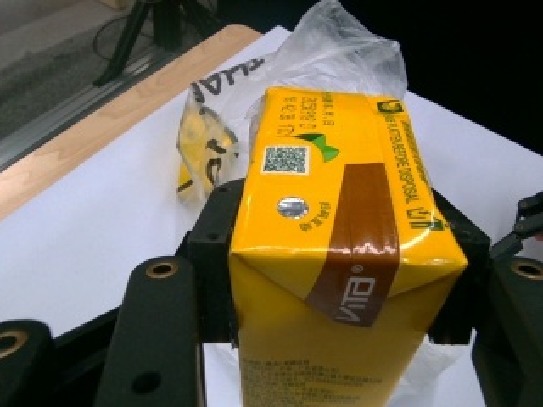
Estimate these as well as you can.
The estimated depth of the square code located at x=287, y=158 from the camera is 86mm.
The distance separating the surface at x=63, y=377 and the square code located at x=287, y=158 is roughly 61mm.
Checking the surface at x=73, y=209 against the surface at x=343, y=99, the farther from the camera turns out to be the surface at x=73, y=209.
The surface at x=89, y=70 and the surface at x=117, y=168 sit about 1310mm from each other.
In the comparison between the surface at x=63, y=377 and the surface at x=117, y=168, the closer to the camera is the surface at x=63, y=377.
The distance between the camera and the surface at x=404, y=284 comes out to 69mm.
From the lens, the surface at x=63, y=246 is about 299mm away.
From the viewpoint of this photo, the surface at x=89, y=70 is 1434mm away.
